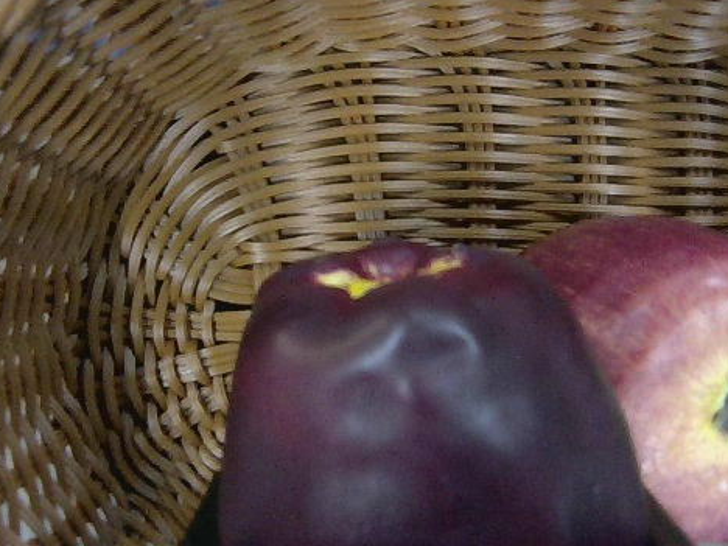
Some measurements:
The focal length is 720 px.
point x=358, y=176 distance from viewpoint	8 inches.
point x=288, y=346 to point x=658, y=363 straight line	3 inches.
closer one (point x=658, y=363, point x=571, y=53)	Point x=658, y=363.
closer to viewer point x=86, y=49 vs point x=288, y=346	Point x=288, y=346.
